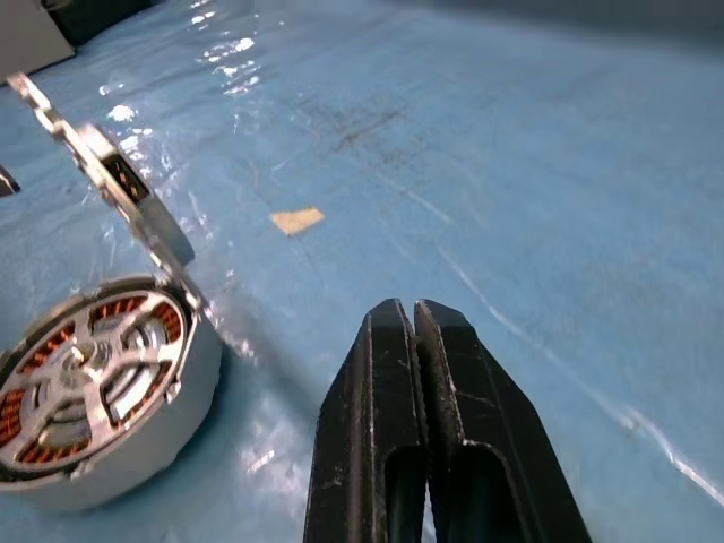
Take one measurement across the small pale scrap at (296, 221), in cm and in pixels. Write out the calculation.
Real size ~ 3.0 cm
Edges: (275, 225), (323, 218)
Size in the image = sqrt((323 - 275)**2 + (225 - 218)**2) = 49 px
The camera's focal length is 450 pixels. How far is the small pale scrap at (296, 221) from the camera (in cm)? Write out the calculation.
Depth = focal length * real size / size in the image = 450 * 3.0 / 49 = 27.6 cm
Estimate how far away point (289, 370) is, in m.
0.19
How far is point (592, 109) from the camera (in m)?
0.29
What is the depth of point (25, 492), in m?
0.15
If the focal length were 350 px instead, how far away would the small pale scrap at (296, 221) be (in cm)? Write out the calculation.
Depth = focal length * real size / size in the image = 350 * 3.0 / 49 = 21.4 cm
